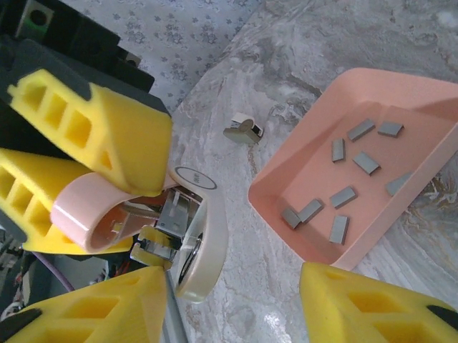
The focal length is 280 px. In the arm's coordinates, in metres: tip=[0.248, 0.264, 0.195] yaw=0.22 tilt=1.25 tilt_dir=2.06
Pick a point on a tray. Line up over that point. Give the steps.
Tray: at (422, 100)
Going straight down, the gripper lands at: (233, 277)
Error right in the picture: about 0.101 m
Error up in the picture: about 0.175 m
Picture right, in the arm's axes = (cos(yaw), sin(yaw)) = (cos(0.22), sin(0.22)) = (0.976, 0.218)
Picture up, in the arm's axes = (-sin(yaw), cos(yaw)) = (-0.218, 0.976)
Move = error right * picture right + error up * picture up = 0.101 * (0.976, 0.218) + 0.175 * (-0.218, 0.976) = (0.060, 0.193) m
Target = tip + move = (0.248, 0.264) + (0.060, 0.193) = (0.308, 0.457) m
Length of the move = sqrt(0.060^2 + 0.193^2) = 0.202 m
Lined up before the move (within 0.02 m)? 0.202 >= 0.02, so no
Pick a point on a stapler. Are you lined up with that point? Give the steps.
Stapler: at (86, 207)
Going straight down, the gripper lands at: (233, 277)
Error right in the picture: about -0.019 m
Error up in the picture: about 0.012 m
Picture right, in the arm's axes = (cos(yaw), sin(yaw)) = (cos(0.22), sin(0.22)) = (0.976, 0.218)
Picture up, in the arm's axes = (-sin(yaw), cos(yaw)) = (-0.218, 0.976)
Move = error right * picture right + error up * picture up = -0.019 * (0.976, 0.218) + 0.012 * (-0.218, 0.976) = (-0.021, 0.008) m
Target = tip + move = (0.248, 0.264) + (-0.021, 0.008) = (0.227, 0.272) m
Length of the move = sqrt((-0.021)^2 + 0.008^2) = 0.022 m
Lined up (within 0.02 m)? 0.022 >= 0.02, so no
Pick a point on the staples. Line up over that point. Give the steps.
Staples: at (343, 196)
Going straight down, the gripper lands at: (233, 277)
Error right in the picture: about 0.005 m
Error up in the picture: about 0.122 m
Picture right, in the arm's axes = (cos(yaw), sin(yaw)) = (cos(0.22), sin(0.22)) = (0.976, 0.218)
Picture up, in the arm's axes = (-sin(yaw), cos(yaw)) = (-0.218, 0.976)
Move = error right * picture right + error up * picture up = 0.005 * (0.976, 0.218) + 0.122 * (-0.218, 0.976) = (-0.022, 0.120) m
Target = tip + move = (0.248, 0.264) + (-0.022, 0.120) = (0.226, 0.384) m
Length of the move = sqrt((-0.022)^2 + 0.120^2) = 0.122 m
Lined up before the move (within 0.02 m)? 0.122 >= 0.02, so no
